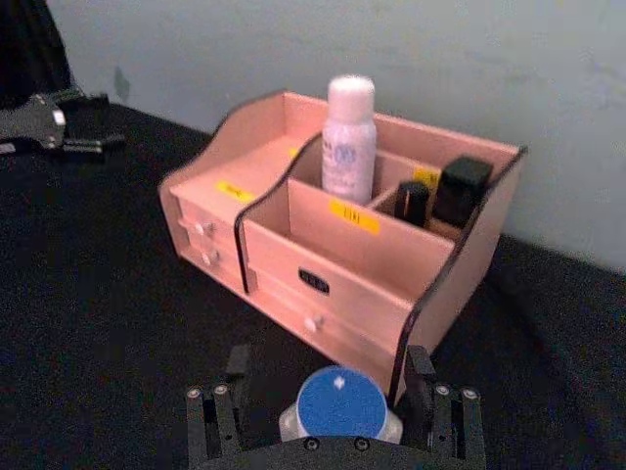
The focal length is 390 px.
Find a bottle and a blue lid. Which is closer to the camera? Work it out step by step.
Bottle: at (348, 134), depth ≈ 29.6 cm
Blue lid: at (342, 401), depth ≈ 22.6 cm
Comparison: 22.6 < 29.6
Answer: blue lid
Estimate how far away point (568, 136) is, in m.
0.374
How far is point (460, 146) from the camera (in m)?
0.343
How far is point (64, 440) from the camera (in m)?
0.269
